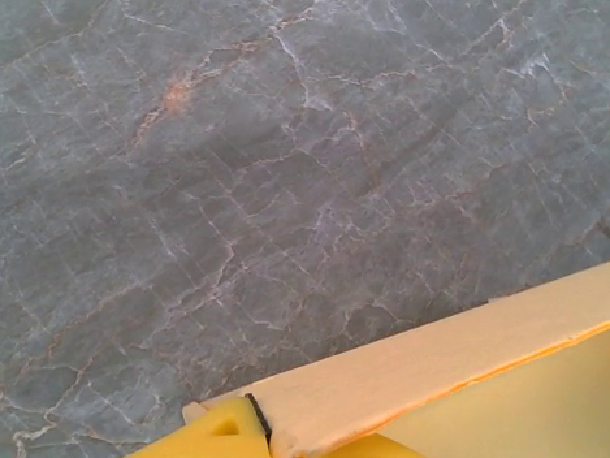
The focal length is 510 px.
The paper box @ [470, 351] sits 96 millimeters from the camera.
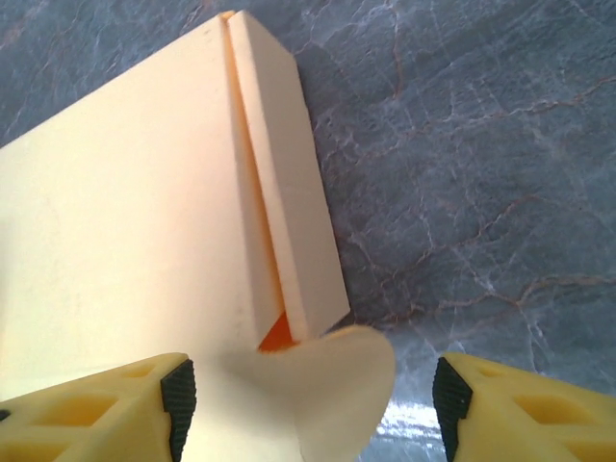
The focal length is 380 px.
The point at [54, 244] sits 144 millimeters from the camera.
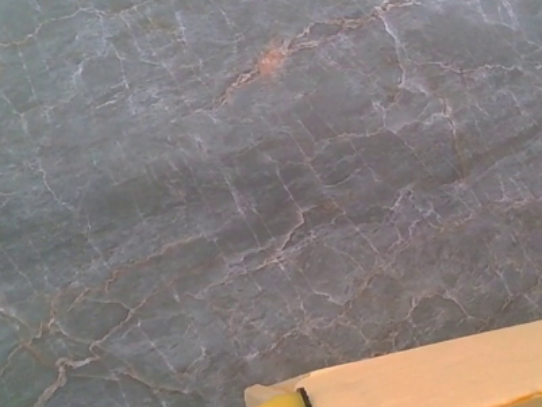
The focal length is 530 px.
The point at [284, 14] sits 253 millimeters from the camera.
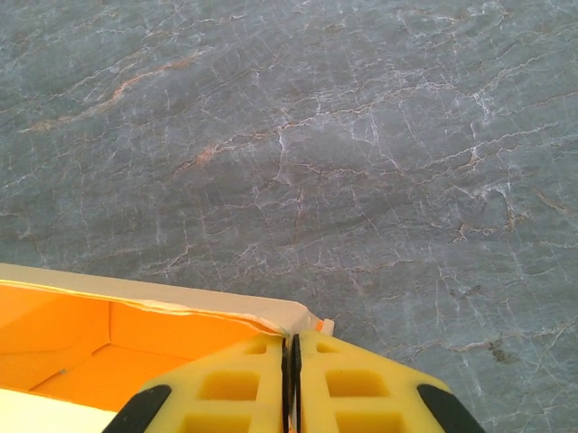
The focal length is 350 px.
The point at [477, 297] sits 212 millimeters from the camera.
